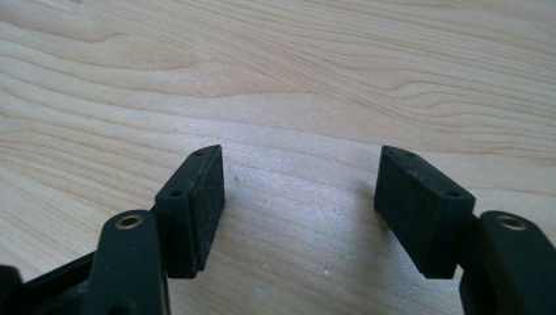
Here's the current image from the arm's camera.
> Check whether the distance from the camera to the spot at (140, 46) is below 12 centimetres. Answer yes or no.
no
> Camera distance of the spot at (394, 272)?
9.7 centimetres
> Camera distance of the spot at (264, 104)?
13.1 centimetres
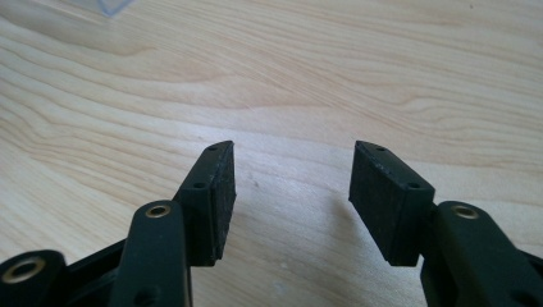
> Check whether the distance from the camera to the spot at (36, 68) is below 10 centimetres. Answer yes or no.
no
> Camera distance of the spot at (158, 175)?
12.5 centimetres
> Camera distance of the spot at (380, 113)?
14.0 centimetres
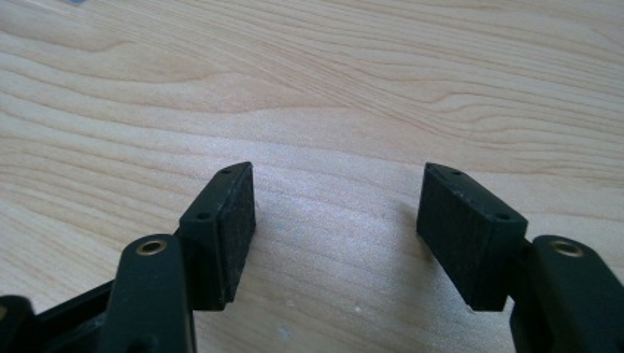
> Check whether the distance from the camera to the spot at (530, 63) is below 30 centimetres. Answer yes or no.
yes
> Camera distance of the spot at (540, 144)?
12.6 centimetres
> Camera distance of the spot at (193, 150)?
12.3 centimetres
